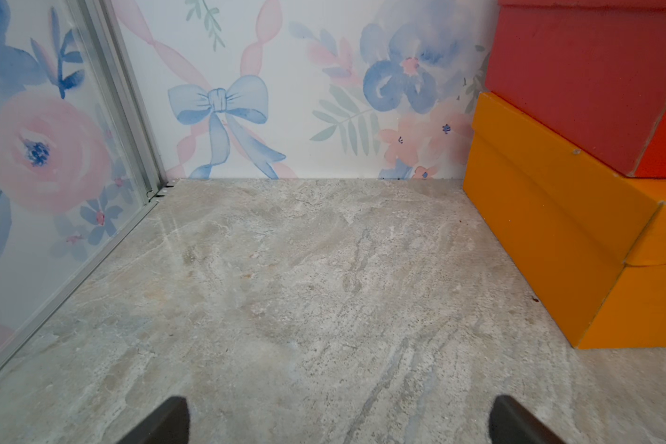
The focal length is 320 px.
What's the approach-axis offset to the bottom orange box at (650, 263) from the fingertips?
95 millimetres
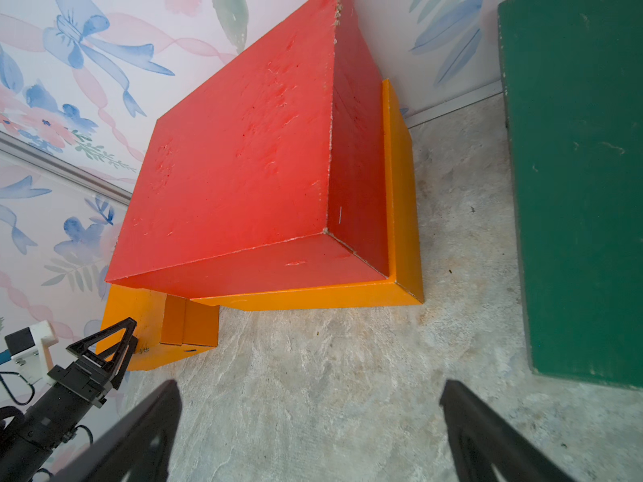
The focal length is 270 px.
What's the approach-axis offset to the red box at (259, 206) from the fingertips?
141 millimetres
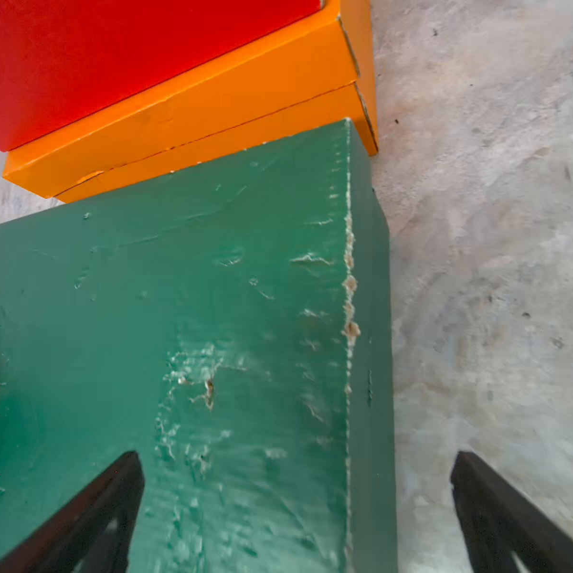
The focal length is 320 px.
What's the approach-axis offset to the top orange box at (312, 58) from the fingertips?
164 millimetres
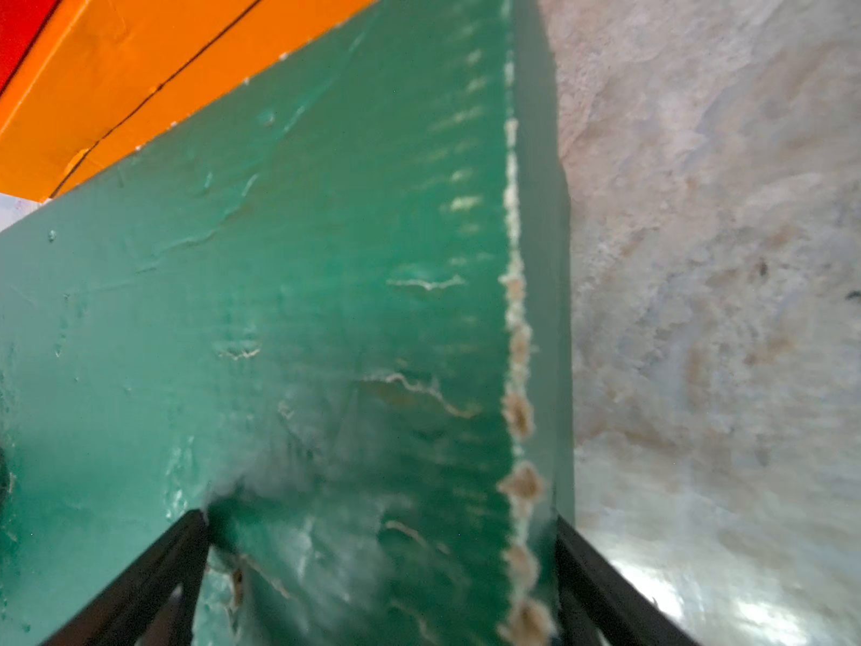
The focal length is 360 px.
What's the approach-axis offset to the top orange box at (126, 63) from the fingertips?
139 millimetres
